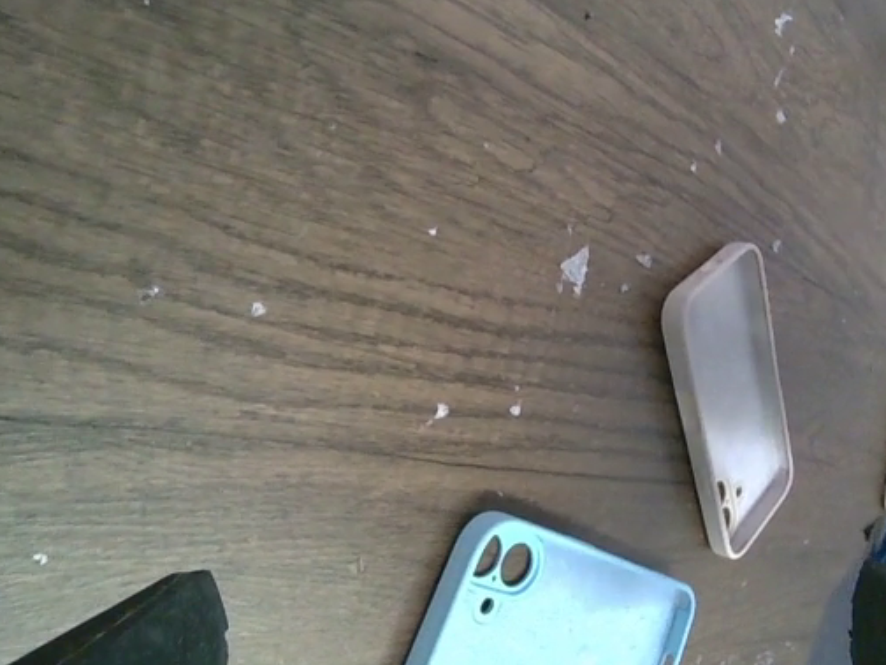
(1) Suppose the image is cut down the middle and the two halves trade places. Would the beige case at (714, 315) then sit in the right-hand half?
Solution: no
(2) After a vertical flip (top swapped with bottom), which half of the image would the beige case at (714, 315) be in, right or left?
Solution: right
